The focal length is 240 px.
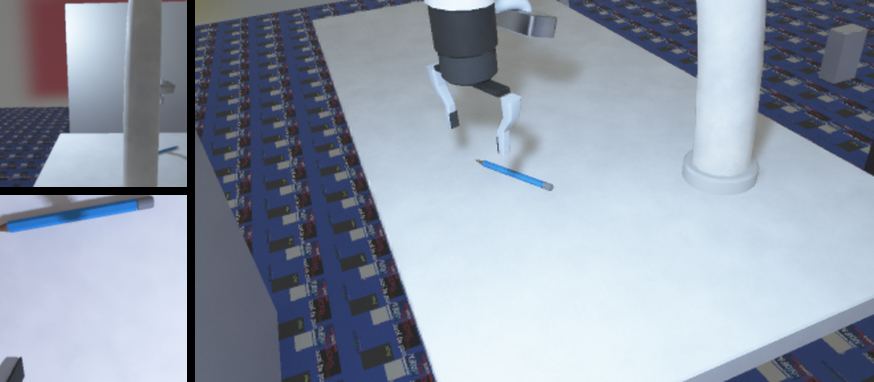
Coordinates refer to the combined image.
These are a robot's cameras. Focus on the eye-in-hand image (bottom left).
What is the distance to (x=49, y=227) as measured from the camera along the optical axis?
18.9 centimetres

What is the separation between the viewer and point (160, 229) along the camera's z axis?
18.4 cm

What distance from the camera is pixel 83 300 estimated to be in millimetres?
209

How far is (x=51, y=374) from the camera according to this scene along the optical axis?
0.780 ft

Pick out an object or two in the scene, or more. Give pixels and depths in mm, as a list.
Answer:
- pencil (77, 214): 176 mm

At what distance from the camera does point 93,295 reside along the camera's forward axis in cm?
20.6
